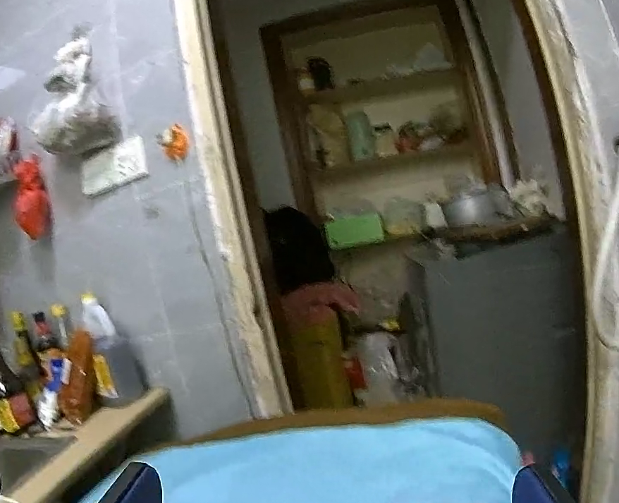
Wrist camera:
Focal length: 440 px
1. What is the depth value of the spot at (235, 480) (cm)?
~43.7 centimetres
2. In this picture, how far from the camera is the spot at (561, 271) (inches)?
~42.1 inches
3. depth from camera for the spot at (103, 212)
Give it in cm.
~89.1 centimetres
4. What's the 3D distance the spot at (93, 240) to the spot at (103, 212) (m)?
~0.068 metres
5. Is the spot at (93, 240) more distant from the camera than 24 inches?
yes
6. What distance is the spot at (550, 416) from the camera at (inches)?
~43.0 inches
